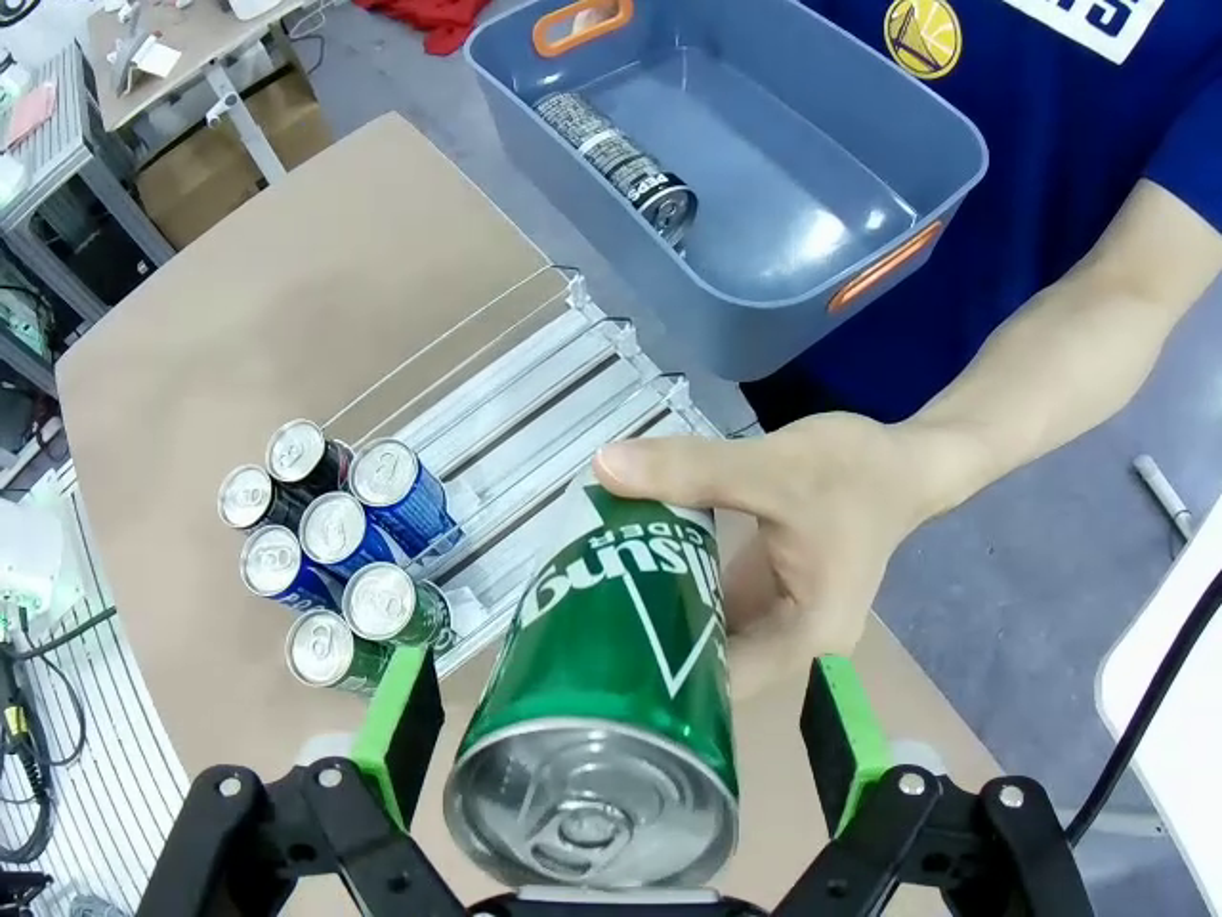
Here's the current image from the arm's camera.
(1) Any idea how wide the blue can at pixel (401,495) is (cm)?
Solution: 5 centimeters
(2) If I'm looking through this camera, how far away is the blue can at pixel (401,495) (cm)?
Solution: 46 centimeters
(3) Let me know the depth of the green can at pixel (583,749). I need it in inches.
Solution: 5 inches
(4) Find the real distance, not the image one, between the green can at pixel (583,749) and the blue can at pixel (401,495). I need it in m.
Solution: 0.36 meters
